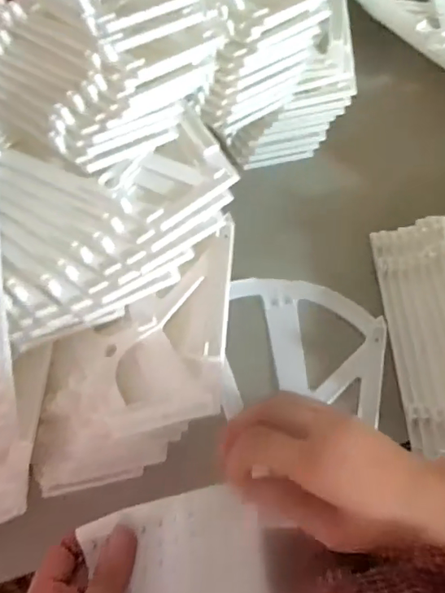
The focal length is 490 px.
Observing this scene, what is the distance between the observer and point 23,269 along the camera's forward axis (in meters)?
0.489

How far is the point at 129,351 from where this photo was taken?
19.00 inches

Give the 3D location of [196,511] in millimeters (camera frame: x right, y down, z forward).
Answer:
(-15, 145, 364)

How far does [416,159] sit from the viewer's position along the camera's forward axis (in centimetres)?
72.1

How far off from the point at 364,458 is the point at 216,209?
10.50 inches

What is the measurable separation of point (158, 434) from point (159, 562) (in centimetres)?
11.6

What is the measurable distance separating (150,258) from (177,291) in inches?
1.89

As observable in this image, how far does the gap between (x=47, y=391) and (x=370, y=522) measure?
12.40 inches

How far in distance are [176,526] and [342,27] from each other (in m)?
0.575

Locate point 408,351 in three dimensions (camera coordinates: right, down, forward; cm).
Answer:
(19.5, 5.6, 50.4)

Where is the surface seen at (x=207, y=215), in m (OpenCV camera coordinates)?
(-0.014, -0.080, 0.477)

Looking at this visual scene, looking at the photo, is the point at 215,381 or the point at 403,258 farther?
the point at 403,258

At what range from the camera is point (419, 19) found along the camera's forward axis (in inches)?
22.36

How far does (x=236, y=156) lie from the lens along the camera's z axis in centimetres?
63.9

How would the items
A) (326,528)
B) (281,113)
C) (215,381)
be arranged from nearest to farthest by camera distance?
(326,528), (215,381), (281,113)

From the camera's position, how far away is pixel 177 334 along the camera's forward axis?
0.478 meters

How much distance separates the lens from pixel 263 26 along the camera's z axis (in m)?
0.496

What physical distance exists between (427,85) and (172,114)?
403 mm

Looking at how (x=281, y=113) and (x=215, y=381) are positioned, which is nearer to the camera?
(x=215, y=381)

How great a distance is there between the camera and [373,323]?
52.8 centimetres

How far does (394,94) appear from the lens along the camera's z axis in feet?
2.214

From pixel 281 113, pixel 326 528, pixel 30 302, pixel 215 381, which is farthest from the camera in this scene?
pixel 281 113
